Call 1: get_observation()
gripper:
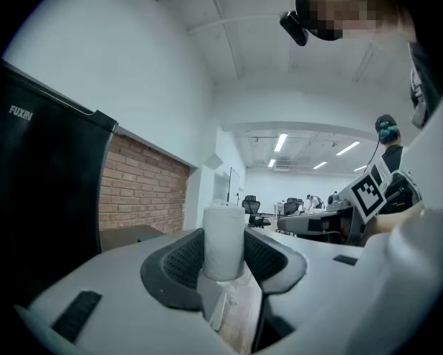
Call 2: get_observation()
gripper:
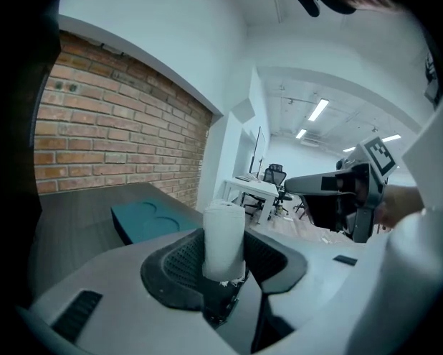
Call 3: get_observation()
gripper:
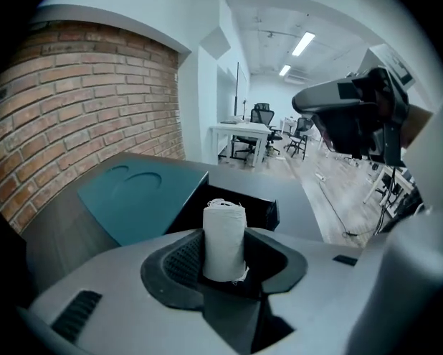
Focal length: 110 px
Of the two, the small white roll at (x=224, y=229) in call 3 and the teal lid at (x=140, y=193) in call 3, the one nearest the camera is the small white roll.
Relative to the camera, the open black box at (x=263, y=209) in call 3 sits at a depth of 16 centimeters.
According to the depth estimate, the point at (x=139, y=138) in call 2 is 51 centimeters from the camera.
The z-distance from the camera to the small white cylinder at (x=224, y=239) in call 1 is 10 centimeters.
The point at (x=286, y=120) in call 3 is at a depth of 404 centimeters.
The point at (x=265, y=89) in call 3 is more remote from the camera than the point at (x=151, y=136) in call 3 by 309 centimeters.
